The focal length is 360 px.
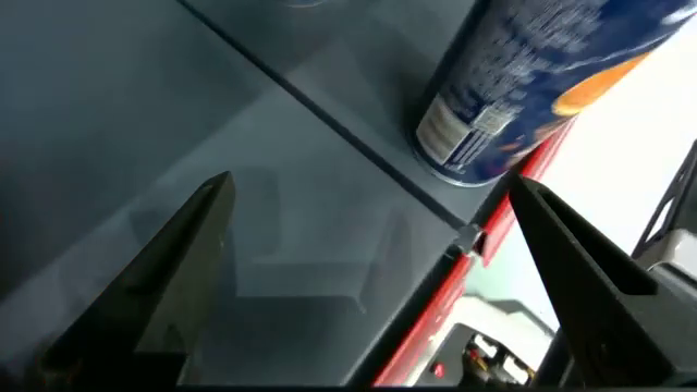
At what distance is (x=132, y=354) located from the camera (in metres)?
0.064

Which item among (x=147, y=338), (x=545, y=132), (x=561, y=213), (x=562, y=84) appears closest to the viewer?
(x=147, y=338)

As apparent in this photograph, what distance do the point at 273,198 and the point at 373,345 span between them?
0.087m

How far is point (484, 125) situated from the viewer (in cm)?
15.5

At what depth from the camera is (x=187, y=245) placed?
0.090 m

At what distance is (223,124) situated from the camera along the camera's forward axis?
198mm

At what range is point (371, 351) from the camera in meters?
0.164

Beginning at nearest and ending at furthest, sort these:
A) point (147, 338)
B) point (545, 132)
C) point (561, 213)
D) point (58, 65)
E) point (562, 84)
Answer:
point (147, 338) < point (561, 213) < point (562, 84) < point (545, 132) < point (58, 65)

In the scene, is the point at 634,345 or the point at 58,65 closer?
the point at 634,345

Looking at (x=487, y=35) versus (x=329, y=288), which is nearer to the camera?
(x=487, y=35)

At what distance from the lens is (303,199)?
0.617ft

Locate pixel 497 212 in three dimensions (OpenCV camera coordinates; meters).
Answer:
(0.086, 0.005, 0.203)

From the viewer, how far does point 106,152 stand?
0.183 meters

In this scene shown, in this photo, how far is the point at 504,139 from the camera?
0.526ft

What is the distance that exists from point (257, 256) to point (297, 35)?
145mm

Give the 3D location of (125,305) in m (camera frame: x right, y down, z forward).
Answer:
(-0.045, 0.021, 0.073)

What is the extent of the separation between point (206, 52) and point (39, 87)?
0.287 ft

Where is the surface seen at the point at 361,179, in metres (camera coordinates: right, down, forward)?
(0.008, -0.014, 0.197)

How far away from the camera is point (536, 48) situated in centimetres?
12.0

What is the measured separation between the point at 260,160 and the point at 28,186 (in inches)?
4.28

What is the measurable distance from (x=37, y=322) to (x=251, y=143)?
0.401 ft

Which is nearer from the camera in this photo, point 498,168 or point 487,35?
point 487,35

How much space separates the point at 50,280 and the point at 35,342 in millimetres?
25
